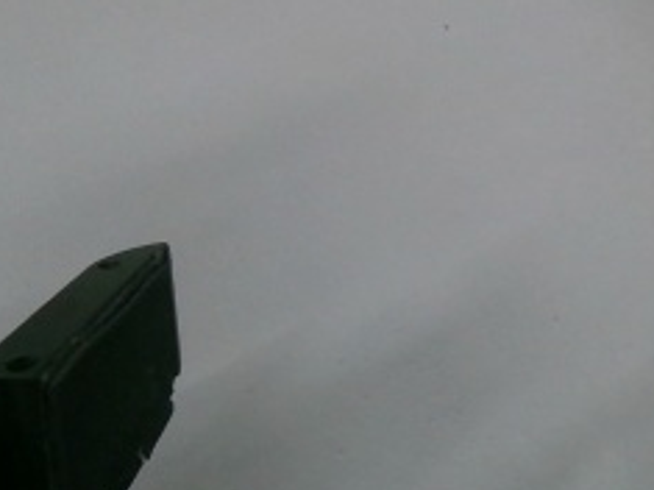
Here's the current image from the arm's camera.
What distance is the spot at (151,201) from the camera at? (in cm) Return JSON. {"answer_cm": 15.2}
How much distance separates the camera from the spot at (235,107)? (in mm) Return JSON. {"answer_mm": 169}
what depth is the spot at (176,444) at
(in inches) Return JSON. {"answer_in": 4.8}
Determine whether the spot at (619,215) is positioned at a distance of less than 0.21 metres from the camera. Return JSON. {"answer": true}
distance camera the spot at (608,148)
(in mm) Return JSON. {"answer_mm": 167}
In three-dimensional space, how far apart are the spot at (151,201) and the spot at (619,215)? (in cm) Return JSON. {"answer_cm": 12.0}
